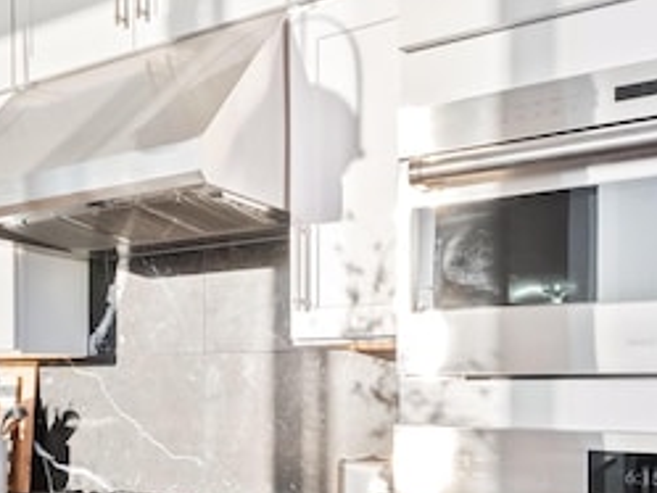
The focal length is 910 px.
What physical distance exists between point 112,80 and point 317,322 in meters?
0.83

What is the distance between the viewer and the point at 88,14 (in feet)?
7.99

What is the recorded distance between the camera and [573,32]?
1483 mm

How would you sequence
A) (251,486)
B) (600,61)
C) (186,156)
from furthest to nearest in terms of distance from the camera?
1. (251,486)
2. (186,156)
3. (600,61)

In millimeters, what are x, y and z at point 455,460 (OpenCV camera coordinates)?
(204, 348, 1470)

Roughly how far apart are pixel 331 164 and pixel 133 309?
0.94 metres

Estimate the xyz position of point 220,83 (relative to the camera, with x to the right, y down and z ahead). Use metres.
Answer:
(-0.24, -0.35, 2.00)

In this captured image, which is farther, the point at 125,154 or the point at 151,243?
the point at 151,243

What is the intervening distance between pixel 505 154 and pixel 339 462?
3.05 ft

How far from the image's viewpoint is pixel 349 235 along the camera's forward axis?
6.53 ft

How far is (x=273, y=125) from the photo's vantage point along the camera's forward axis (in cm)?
206

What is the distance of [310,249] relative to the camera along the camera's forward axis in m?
2.04

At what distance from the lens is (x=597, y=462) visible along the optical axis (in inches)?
53.5

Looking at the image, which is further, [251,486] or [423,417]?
[251,486]

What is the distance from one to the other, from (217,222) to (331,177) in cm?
44

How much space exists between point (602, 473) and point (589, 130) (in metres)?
0.51

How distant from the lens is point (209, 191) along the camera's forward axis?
194 cm

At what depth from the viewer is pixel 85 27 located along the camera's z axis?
2.43 metres

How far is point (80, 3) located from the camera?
8.07 feet

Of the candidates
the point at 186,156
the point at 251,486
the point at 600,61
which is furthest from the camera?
the point at 251,486

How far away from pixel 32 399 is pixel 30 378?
7 centimetres

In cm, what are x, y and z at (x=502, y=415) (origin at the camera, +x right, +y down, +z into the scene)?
(27, 27, 144)

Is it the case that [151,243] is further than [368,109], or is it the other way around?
[151,243]
